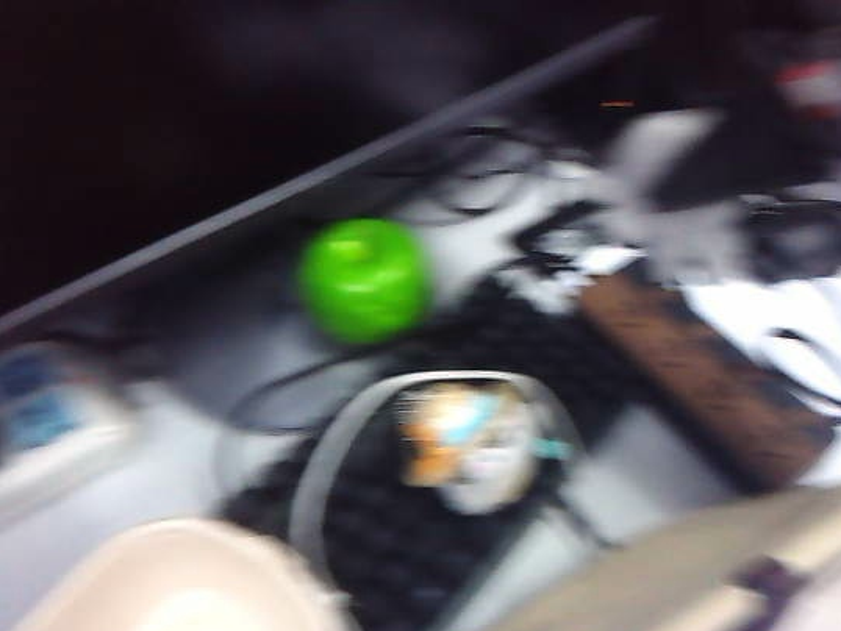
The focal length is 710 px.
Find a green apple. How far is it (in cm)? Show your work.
Position in the image: (365, 278)
Edges: (297, 281), (429, 281)
Apparent size = 429 - 297 = 132 px
True size ≈ 8.3 cm
Distance = focal length * true size / apparent size = 710 * 8.3 / 132 = 44.6 cm
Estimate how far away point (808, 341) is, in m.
0.536
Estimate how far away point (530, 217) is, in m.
0.604
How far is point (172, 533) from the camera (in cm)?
30.7
